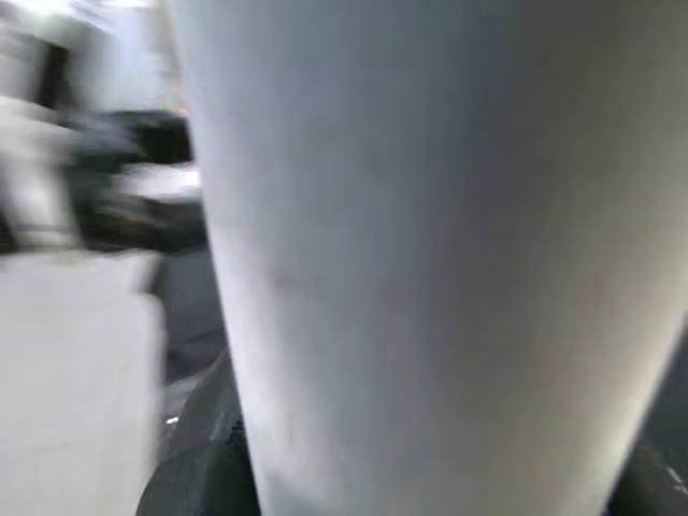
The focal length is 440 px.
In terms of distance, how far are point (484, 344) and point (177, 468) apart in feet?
0.14

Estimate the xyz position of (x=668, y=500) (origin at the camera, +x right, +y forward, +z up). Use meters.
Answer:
(0.044, 0.060, -0.034)

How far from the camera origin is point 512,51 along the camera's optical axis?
35mm

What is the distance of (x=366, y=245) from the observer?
0.04 m

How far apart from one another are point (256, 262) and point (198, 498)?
0.03 m

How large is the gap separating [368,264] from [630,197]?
0.084 feet

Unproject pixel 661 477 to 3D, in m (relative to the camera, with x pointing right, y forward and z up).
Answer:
(0.045, 0.061, -0.032)

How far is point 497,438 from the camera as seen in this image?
0.170 feet

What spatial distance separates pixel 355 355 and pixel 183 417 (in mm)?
30

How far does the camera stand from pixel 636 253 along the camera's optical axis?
0.04 m

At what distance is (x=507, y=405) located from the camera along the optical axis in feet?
0.16

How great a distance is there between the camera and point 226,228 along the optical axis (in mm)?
51

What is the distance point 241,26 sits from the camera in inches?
1.54

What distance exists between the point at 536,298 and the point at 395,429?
0.91 inches

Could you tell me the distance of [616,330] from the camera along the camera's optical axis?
0.155 feet

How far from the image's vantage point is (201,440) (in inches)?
2.31

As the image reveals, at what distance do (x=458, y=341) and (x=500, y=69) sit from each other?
27 mm

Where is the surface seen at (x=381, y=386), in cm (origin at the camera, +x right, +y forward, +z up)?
(0.4, 5.0, -1.6)
